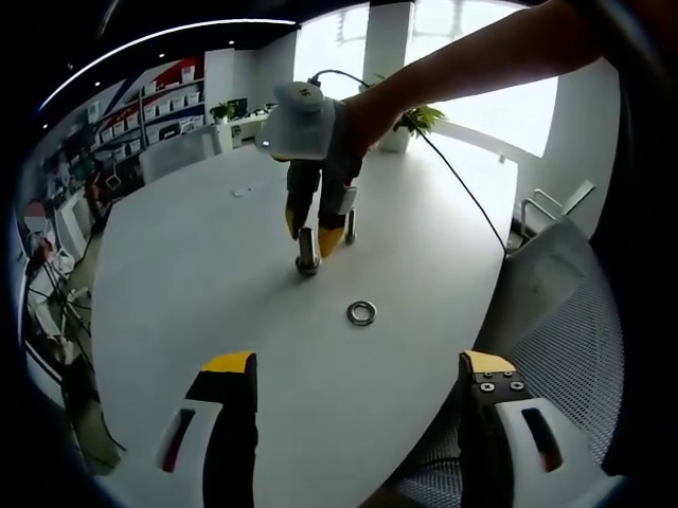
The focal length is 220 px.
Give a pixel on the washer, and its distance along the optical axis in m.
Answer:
(360, 311), 0.271 m

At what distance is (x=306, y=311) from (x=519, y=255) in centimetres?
38.7

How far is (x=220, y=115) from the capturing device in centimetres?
274.1

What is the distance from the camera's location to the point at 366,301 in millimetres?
285

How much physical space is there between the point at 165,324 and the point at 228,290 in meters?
0.112

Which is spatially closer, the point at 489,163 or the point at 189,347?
the point at 189,347

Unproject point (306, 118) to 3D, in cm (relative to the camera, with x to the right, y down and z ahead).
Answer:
(-3.6, -11.8, 15.9)

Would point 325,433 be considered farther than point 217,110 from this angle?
No

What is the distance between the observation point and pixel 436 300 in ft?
0.947

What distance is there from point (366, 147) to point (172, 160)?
1.101 meters

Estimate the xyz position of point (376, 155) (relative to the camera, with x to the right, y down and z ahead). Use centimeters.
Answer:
(10.8, -42.4, 84.2)

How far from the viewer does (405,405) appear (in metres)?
0.182

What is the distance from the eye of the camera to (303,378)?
0.202 meters

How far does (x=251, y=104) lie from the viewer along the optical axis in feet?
15.079

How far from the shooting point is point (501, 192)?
26.53 inches

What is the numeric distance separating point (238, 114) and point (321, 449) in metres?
4.952

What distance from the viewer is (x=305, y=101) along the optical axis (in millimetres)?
145

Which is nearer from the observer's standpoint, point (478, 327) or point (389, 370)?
point (389, 370)
